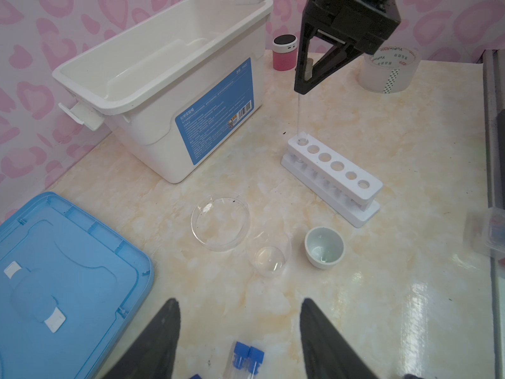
### Is the rack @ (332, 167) to the gripper's left or to its right?
right

### What's the along-axis gap between the gripper tips and the rack? Round it.
22 cm

### Left/right offset of the pale cup with respect to the end effector? Round it.
right by 11 cm

